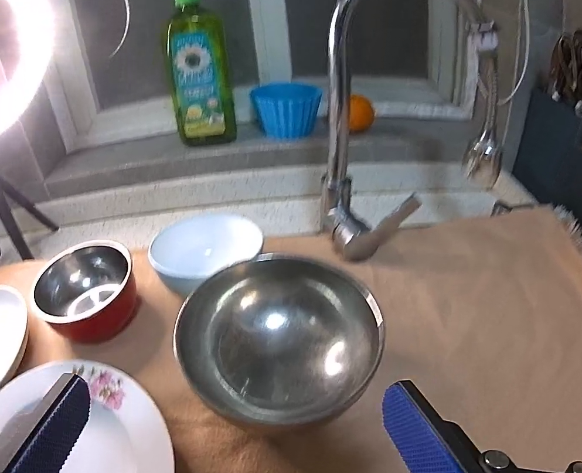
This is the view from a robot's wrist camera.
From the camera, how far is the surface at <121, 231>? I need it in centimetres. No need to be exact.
About 51 centimetres from the camera.
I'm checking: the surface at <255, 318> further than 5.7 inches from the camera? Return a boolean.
true
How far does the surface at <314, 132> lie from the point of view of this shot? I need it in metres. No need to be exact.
About 0.56 metres from the camera.
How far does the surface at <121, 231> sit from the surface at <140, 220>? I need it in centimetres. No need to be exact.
4 centimetres
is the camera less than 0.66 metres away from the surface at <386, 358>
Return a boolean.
true
